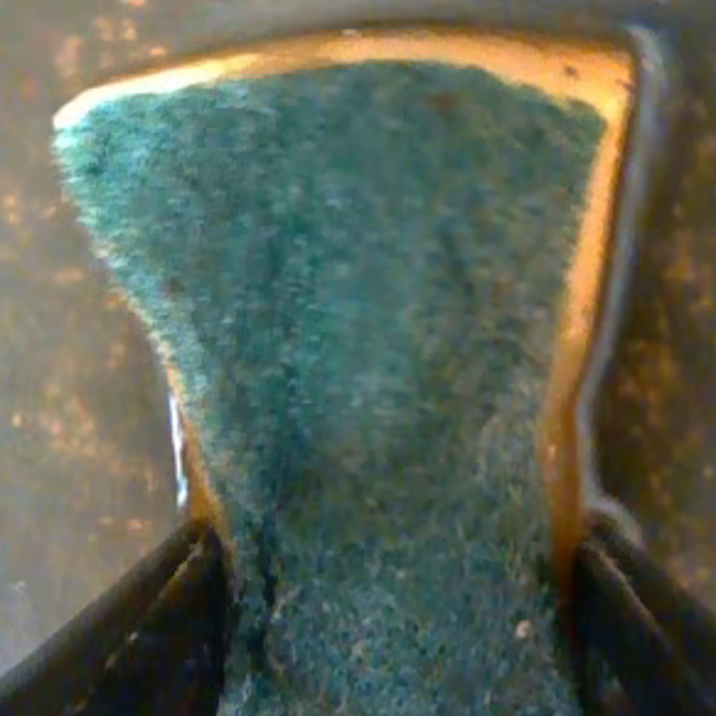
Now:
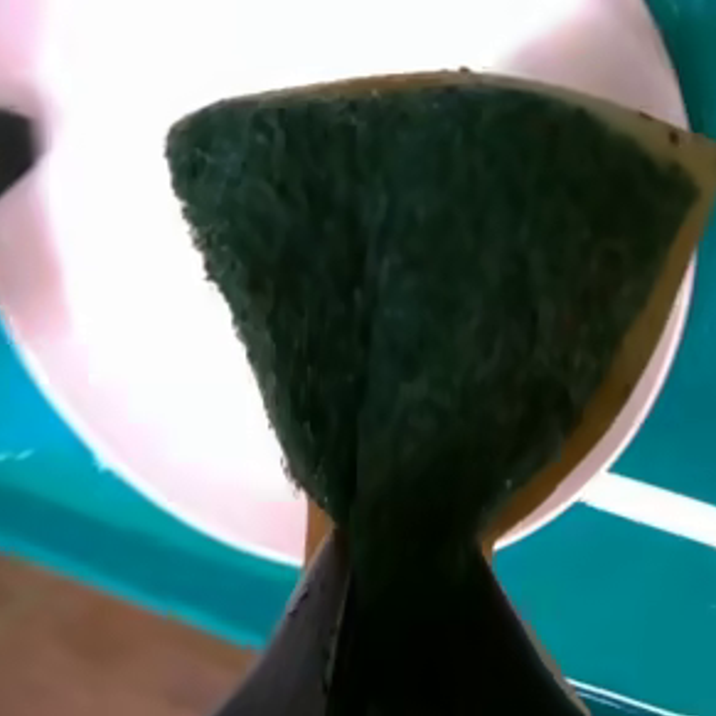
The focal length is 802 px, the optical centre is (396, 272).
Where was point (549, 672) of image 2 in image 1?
on the gripper
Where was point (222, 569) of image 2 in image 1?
out of view
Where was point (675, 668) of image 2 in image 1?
out of view
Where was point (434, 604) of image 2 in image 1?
on the gripper
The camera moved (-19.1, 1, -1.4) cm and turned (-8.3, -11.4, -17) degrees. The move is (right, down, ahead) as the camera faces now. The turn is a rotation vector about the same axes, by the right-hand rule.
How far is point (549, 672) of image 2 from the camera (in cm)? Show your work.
Same point in image 1: it moves with the camera, so can't triangulate
Estimated depth ≈ 6.1 cm
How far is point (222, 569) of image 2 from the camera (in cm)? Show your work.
Same point in image 1: out of view, so can't triangulate
Estimated depth ≈ 25.1 cm
